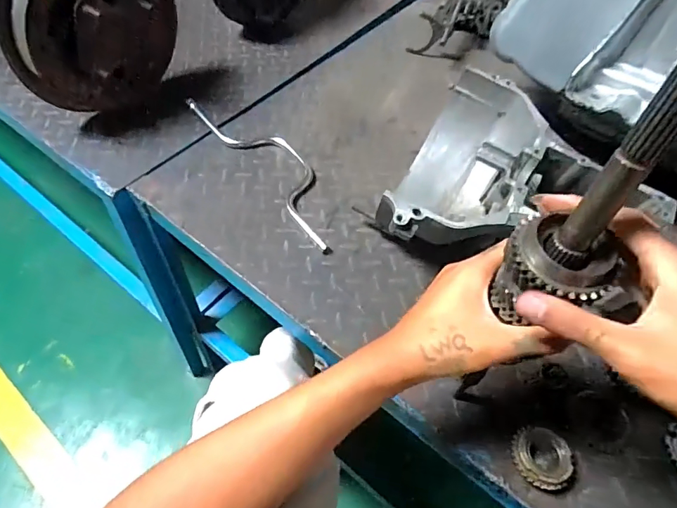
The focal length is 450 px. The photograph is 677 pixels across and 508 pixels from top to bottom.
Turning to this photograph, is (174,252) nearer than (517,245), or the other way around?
(517,245)

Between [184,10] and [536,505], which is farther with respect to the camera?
[184,10]

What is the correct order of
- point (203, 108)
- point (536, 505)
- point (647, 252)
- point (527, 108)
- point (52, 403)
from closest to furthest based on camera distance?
point (647, 252) → point (536, 505) → point (527, 108) → point (203, 108) → point (52, 403)

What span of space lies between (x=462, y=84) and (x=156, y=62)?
1.534 feet

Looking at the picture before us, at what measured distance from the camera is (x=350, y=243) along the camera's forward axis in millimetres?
603

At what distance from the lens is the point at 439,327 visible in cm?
33.6

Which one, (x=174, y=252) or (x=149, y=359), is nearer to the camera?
(x=174, y=252)

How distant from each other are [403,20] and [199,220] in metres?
0.627

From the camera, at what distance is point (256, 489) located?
30.0 centimetres

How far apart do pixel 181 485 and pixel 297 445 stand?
0.272 ft

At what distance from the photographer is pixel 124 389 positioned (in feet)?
3.731

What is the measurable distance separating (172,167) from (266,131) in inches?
6.25

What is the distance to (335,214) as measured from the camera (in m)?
0.632

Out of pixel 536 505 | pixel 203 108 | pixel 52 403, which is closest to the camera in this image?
pixel 536 505

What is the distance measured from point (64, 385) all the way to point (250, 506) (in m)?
1.088

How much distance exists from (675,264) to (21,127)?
887 mm

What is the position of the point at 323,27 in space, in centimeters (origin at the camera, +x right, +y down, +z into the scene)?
(-3.4, -47.2, 93.1)

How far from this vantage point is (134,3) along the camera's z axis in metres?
0.626

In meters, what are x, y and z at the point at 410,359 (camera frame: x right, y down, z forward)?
(0.052, 0.077, 0.331)

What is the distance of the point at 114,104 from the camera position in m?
0.674

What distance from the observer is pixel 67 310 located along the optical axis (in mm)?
1282

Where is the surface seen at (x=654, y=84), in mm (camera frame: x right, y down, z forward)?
(361, -195, 549)

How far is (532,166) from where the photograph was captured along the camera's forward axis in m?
0.561
